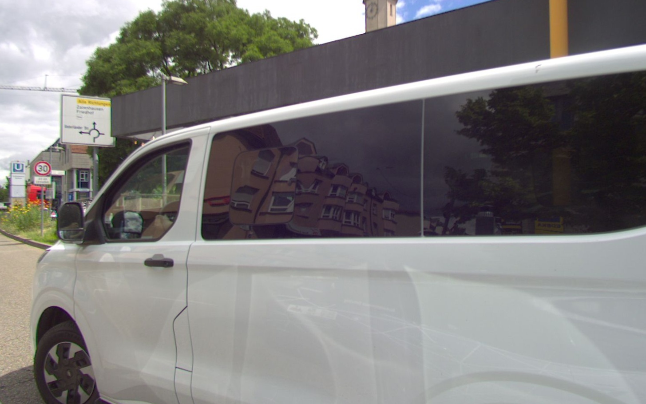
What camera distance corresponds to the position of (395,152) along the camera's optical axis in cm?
172

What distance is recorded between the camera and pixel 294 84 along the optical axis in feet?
6.67

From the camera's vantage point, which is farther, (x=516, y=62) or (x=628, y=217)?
(x=516, y=62)

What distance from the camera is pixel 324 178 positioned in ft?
6.23

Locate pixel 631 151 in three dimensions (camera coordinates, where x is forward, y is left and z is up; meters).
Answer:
(1.26, -0.89, 0.14)

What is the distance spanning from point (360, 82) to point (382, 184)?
48cm

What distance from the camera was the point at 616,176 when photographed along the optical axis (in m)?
1.33

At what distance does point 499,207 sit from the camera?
160cm

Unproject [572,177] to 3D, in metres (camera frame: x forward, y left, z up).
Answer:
(1.38, -0.79, 0.07)

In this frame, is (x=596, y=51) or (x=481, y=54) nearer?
(x=596, y=51)

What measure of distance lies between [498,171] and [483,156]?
10 cm

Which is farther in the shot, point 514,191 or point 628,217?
point 514,191

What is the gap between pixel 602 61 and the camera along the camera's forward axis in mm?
1286

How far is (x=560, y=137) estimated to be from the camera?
4.58 ft

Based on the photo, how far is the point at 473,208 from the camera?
1483 millimetres

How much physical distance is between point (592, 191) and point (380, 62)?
901mm

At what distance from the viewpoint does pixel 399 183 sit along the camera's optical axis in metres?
1.65

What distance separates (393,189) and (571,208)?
602 mm

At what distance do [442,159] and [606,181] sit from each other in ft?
1.66

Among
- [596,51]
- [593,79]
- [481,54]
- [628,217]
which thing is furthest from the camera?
[481,54]

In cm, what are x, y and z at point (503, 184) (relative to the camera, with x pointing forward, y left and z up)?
(144, -59, 6)

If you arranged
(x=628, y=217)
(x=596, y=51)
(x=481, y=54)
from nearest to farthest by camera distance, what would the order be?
(x=628, y=217), (x=596, y=51), (x=481, y=54)

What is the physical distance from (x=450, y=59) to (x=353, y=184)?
1.86 feet
